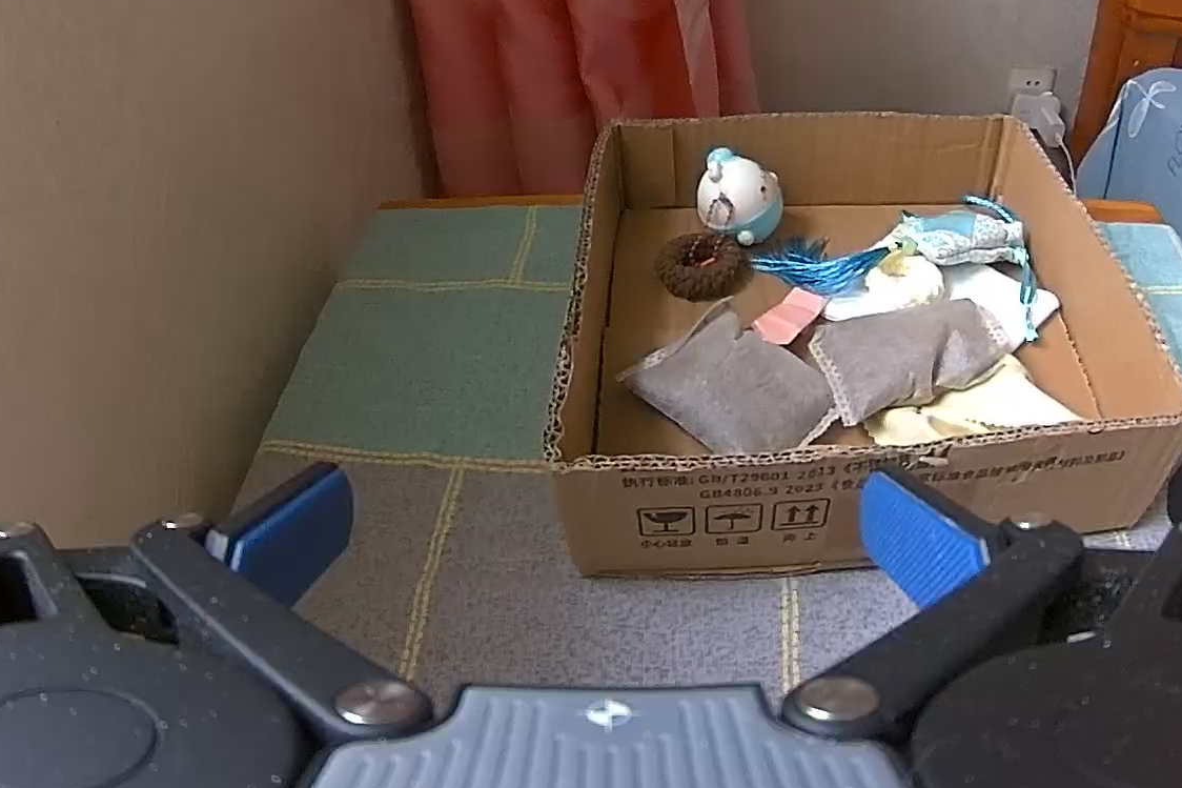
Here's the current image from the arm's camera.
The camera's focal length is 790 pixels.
(1) Tell me how wide the brown scrunchie is. Answer in a sentence.
Solution: A gripper closing on the brown scrunchie needs an opening of about 1.9 inches.
(2) depth check: the cardboard box vs the grey cloth at (905, 356), which is farther
Answer in a sentence.
Solution: For the cardboard box versus the grey cloth at (905, 356), the deeper object is the grey cloth.
